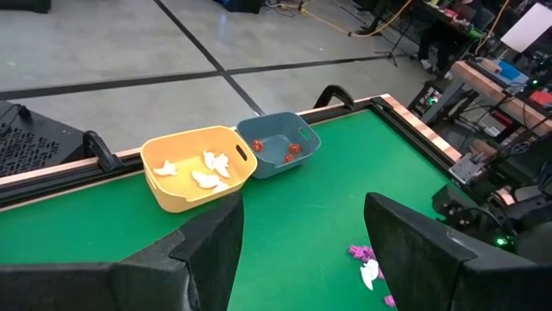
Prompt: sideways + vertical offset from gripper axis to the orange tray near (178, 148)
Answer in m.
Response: 0.163 m to the left; 0.076 m down.

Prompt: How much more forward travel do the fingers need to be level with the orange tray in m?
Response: 0.305 m.

